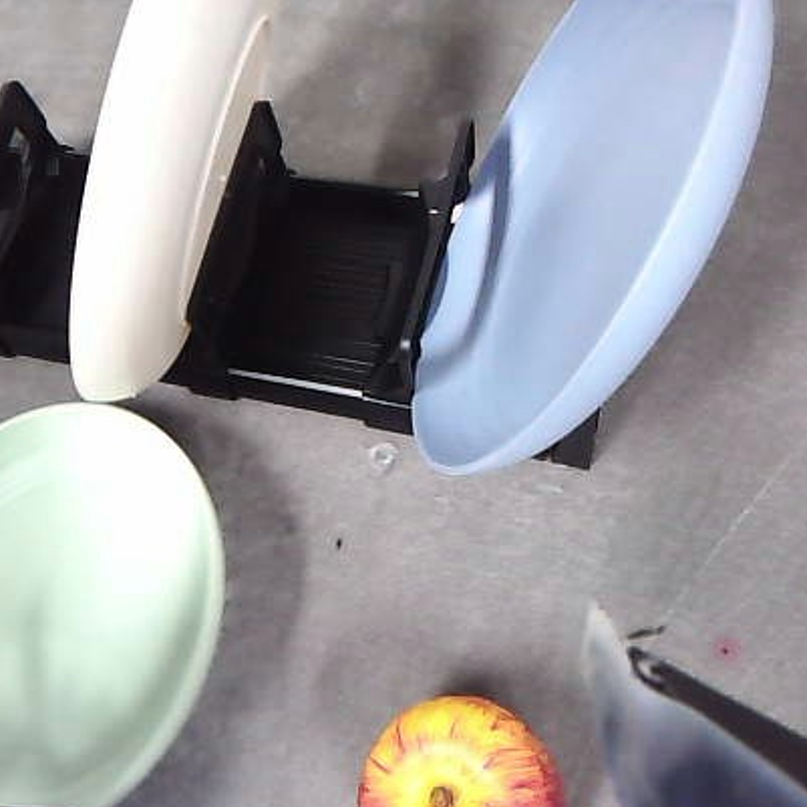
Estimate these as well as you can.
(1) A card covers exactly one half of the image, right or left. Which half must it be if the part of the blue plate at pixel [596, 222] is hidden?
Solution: right
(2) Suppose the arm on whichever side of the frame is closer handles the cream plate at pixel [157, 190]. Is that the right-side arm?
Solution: no
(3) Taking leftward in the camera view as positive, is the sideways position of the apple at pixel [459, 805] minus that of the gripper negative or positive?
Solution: negative
